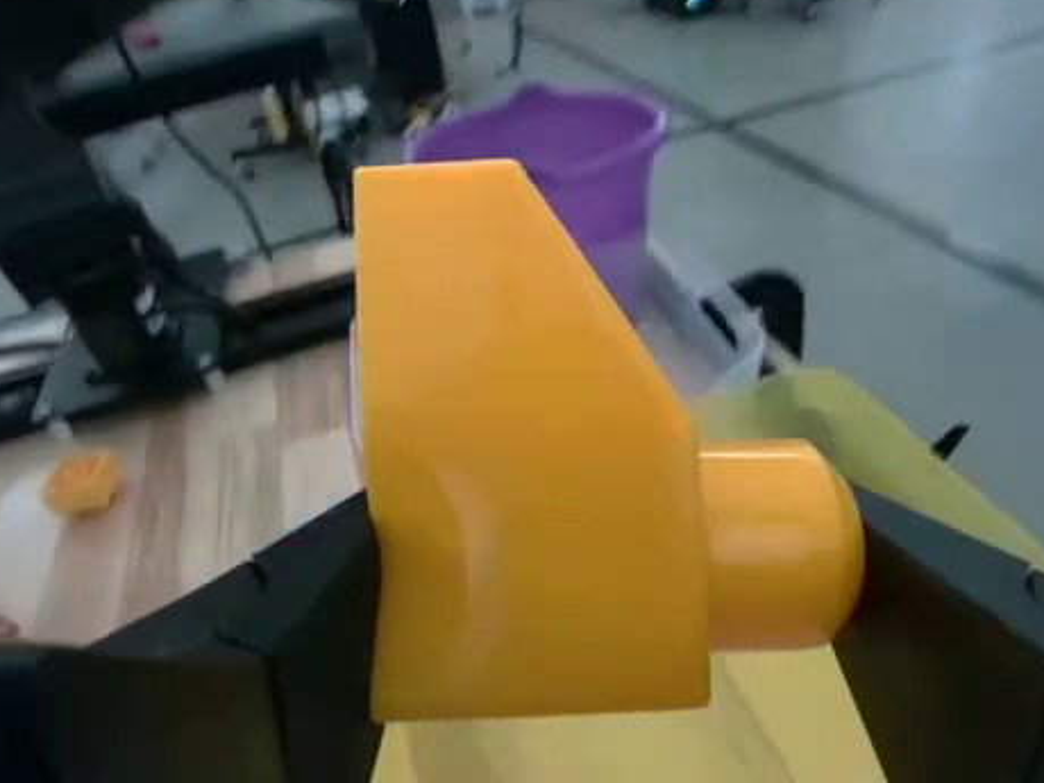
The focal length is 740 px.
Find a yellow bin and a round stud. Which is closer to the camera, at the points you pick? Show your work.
Yellow bin: pixel (768, 720), depth ≈ 28.4 cm
Round stud: pixel (784, 543), depth ≈ 8.4 cm
Compare the depths: 8.4 < 28.4
Closer: round stud
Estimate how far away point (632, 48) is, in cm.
421.6
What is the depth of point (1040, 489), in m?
1.402
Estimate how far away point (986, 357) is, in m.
1.732
